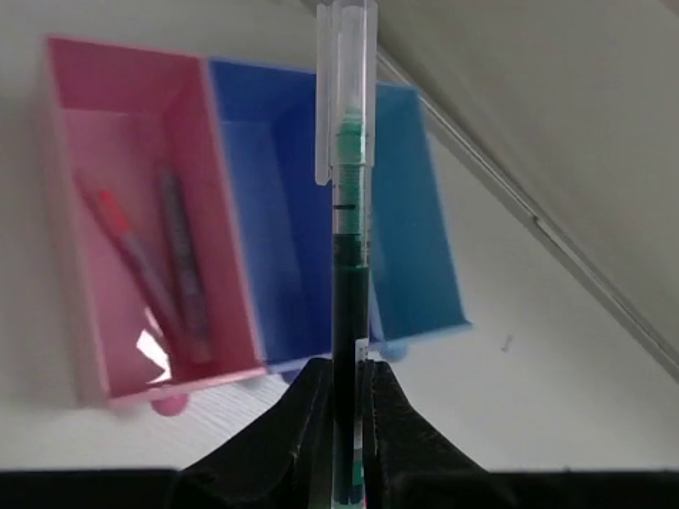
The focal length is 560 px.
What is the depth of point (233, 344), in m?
0.294
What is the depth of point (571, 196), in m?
0.555
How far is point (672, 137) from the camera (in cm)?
44.9
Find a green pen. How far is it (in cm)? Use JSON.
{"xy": [347, 24], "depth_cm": 13.5}
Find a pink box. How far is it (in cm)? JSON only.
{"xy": [126, 110], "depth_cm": 31.8}
